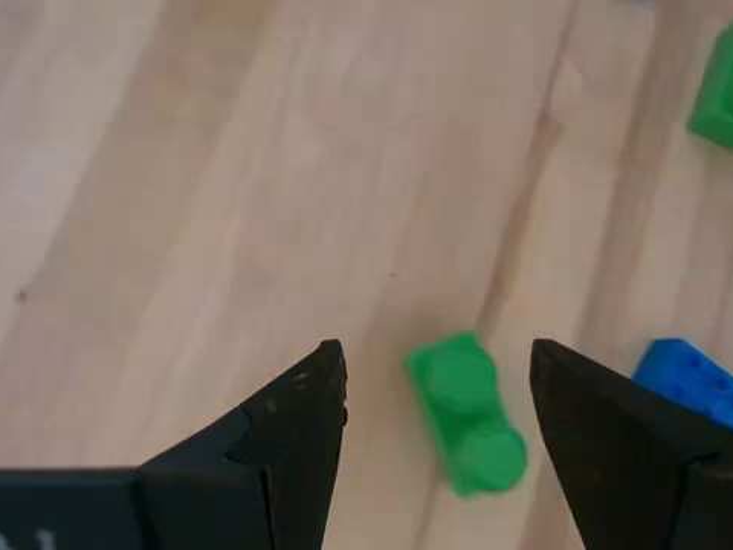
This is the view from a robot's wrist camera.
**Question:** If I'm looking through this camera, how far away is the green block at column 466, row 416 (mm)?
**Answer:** 192 mm

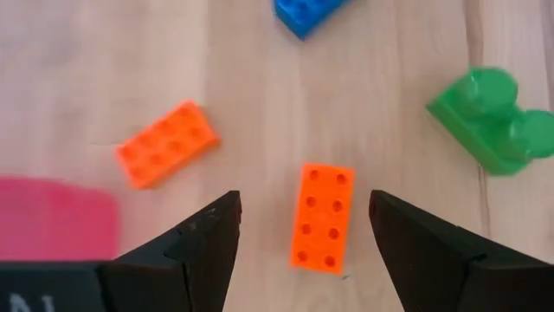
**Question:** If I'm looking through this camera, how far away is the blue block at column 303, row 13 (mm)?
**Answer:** 187 mm

